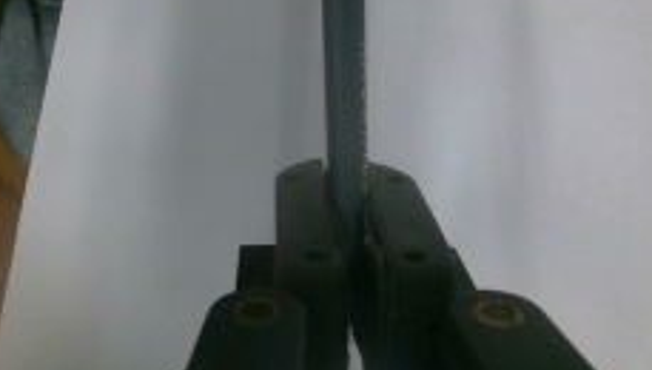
1. camera to the surface at <417, 157> distance pls
Roughly is fine.
15 cm
2. At what distance from the camera does the surface at <439, 24> appear? Roughly is fine.
16 cm
3. What's the camera depth reading for the surface at <152, 237>? Roughly is fine.
16 cm
4. Please report the distance between the lens and the surface at <599, 251>. Roughly is fine.
15 cm
5. Okay, the surface at <280, 303> versus the surface at <596, 180>: which one's closer to the camera?
The surface at <280, 303>
6. distance from camera to the surface at <485, 172>? Roughly is fine.
15 cm
